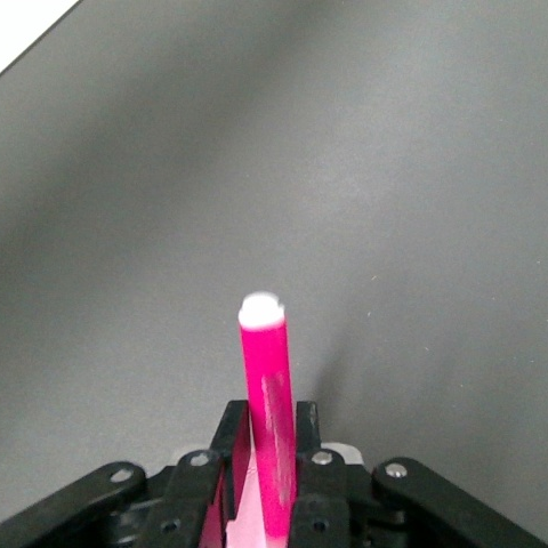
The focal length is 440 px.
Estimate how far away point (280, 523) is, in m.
0.153
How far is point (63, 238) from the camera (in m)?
0.310
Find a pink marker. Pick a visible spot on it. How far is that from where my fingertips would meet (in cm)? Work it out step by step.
Where the fingertips would meet: at (273, 446), depth ≈ 16.4 cm
Pink marker: at (260, 316), depth ≈ 13.1 cm
Ahead = object depth - fingertip depth = 13.1 - 16.4 = -3.3 cm
Right of the fingertips ≈ -0.2 cm
Down from the fingertips ≈ -5.1 cm
Total distance = √(ahead² + right² + down²) = √((-3.3)² + (-0.2)² + (-5.1)²) = 6.1 cm
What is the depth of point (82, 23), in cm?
39.5
